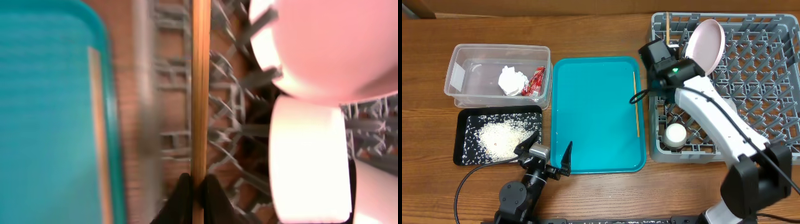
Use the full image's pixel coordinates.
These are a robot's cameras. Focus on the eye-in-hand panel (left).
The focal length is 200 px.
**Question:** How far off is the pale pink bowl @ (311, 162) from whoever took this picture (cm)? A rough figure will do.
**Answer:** About 14 centimeters from the camera.

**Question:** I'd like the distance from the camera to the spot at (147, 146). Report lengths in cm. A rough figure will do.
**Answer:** 23 centimeters.

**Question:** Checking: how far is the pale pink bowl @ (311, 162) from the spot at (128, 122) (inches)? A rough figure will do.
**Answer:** 7 inches or so.

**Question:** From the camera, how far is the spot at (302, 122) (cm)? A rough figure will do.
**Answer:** The camera is 15 centimeters from the spot at (302, 122).

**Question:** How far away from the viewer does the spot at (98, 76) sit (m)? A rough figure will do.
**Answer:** Around 0.22 meters.

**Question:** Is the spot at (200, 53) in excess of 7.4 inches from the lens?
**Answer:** no

